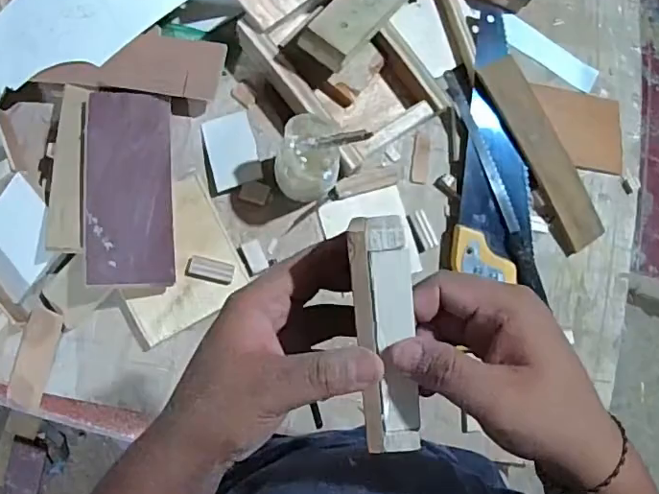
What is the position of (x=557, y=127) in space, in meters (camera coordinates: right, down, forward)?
(0.271, -0.150, 0.667)

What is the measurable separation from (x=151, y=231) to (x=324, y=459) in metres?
0.306

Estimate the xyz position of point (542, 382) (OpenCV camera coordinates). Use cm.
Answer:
(9.8, 6.0, 25.3)

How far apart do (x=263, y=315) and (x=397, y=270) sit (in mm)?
73

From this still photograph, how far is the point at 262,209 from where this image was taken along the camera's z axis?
64.2cm

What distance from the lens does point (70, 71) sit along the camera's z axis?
600 millimetres

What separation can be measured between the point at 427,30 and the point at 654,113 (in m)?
1.008

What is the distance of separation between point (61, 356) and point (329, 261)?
1.405ft

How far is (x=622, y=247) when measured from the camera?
686 millimetres

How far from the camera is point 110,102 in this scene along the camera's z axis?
0.600m

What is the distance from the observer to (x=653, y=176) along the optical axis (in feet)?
4.400

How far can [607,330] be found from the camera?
67.0 centimetres

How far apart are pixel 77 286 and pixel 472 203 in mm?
440

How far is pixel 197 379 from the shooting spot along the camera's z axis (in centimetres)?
28.6

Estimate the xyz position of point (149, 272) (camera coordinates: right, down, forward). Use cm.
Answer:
(-18.0, 2.2, 57.2)

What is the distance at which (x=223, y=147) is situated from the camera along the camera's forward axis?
2.118 ft

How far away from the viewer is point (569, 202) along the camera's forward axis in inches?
26.07
